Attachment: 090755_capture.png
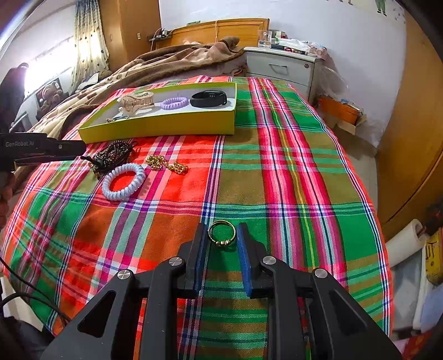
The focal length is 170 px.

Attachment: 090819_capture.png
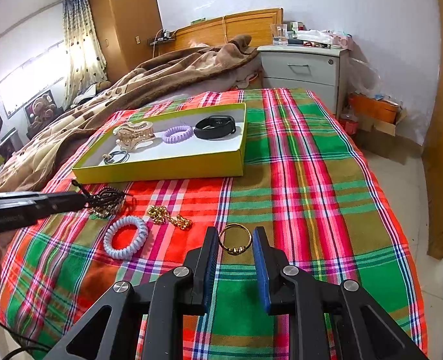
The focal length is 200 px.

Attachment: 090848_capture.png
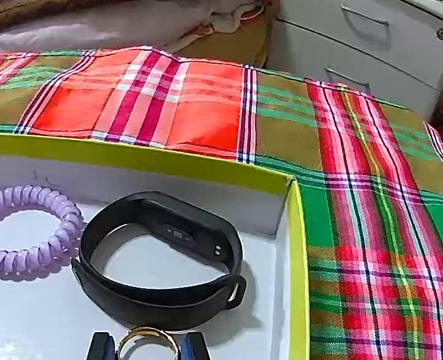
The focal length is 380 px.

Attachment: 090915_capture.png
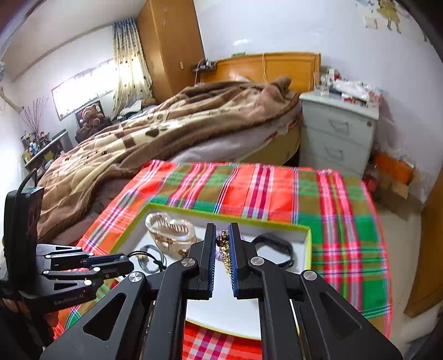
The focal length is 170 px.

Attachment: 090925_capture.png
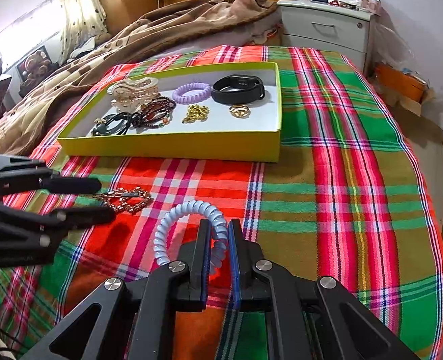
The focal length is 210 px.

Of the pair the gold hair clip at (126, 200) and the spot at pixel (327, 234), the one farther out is the gold hair clip at (126, 200).
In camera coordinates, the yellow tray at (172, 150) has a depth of 18.1 centimeters.
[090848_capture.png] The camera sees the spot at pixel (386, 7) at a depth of 63.7 centimeters.
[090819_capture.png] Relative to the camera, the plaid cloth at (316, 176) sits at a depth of 20.0 centimeters.
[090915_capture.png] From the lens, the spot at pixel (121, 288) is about 5.0 centimeters away.
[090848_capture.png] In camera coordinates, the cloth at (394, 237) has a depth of 18.4 centimeters.
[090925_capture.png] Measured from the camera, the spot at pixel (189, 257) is 8.5 centimeters away.
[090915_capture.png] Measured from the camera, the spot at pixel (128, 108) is 198.3 centimeters away.
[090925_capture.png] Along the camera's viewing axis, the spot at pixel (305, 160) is 16.8 centimeters out.
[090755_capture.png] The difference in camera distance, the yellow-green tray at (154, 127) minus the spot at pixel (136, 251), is 9.2 centimeters.
